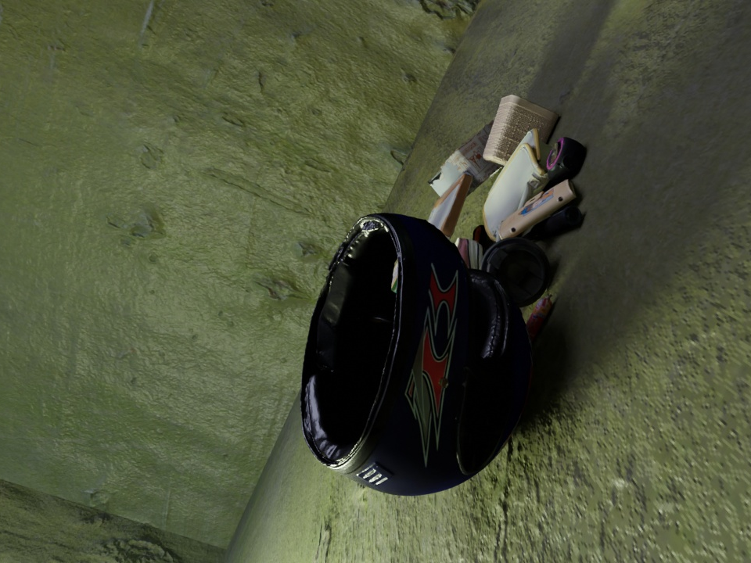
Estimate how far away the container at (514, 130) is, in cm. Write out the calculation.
Edge pixels: (523, 98), (500, 165)
Physical size across the view ≈ 12.1 cm
Size in the image = √((523 − 500)² + (165 − 98)²) = 71 px
Focal length ≈ 720 px
Depth = focal length × physical size ÷ size in the image = 720 × 12.1 ÷ 71 = 122.7 cm
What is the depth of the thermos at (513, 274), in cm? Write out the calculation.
Edge pixels: (494, 243), (544, 292)
Physical size across the view ≈ 9.6 cm
Size in the image = √((544 − 494)² + (292 − 243)²) = 70 px
Depth = focal length × physical size ÷ size in the image = 720 × 9.6 ÷ 70 = 98.7 cm
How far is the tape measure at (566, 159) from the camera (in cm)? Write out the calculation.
Edge pixels: (575, 140), (547, 188)
Physical size across the view ≈ 7.9 cm
Size in the image = √((575 − 547)² + (188 − 140)²) = 56 px
Depth = focal length × physical size ÷ size in the image = 720 × 7.9 ÷ 56 = 101.6 cm
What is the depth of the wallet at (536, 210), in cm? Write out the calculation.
Edge pixels: (496, 238), (573, 185)
Physical size across the view ≈ 13.0 cm
Size in the image = √((573 − 496)² + (238 − 185)²) = 93 px
Depth = focal length × physical size ÷ size in the image = 720 × 13.0 ÷ 93 = 100.6 cm
